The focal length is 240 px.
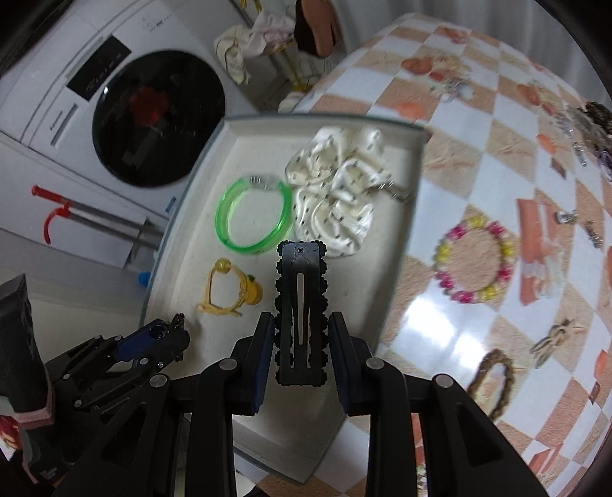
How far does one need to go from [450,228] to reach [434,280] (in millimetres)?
44

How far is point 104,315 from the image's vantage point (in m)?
0.470

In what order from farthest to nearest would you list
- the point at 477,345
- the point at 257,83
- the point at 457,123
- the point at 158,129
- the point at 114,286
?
the point at 257,83
the point at 114,286
the point at 158,129
the point at 457,123
the point at 477,345

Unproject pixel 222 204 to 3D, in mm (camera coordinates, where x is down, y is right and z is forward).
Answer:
(-54, -74, 212)

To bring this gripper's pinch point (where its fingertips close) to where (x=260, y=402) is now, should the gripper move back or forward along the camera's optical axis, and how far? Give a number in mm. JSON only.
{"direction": "back", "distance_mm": 58}

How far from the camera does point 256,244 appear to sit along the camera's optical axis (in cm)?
19.1

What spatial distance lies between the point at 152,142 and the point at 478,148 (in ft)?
2.742

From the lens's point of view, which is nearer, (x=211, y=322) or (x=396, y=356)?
(x=396, y=356)

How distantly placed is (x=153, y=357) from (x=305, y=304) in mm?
115

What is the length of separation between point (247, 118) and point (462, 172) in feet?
0.712

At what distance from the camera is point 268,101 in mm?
1081

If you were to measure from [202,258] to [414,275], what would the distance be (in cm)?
19.6

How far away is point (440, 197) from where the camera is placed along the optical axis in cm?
16.3

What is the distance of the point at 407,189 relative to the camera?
0.532 ft

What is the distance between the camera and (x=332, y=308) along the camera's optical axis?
6.73 inches

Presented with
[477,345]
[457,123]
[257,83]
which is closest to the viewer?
[477,345]

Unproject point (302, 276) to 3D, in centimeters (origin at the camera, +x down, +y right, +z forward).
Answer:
(0.9, 0.2, 13.1)

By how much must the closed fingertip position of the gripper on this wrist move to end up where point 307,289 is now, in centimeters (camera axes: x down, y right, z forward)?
(-2.1, 0.3, 0.1)

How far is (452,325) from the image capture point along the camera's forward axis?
0.141 m

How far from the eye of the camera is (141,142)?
559 millimetres

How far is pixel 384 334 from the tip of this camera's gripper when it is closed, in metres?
0.069

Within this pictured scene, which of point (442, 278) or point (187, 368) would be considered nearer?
point (442, 278)

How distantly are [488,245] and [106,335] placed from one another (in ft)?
2.676

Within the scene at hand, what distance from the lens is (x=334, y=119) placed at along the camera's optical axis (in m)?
0.178

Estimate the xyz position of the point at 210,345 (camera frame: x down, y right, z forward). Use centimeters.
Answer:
(7.9, -8.3, 19.9)

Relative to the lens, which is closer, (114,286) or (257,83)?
(114,286)

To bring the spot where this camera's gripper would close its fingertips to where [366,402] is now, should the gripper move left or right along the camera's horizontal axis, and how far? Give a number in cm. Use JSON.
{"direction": "right", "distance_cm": 2.0}
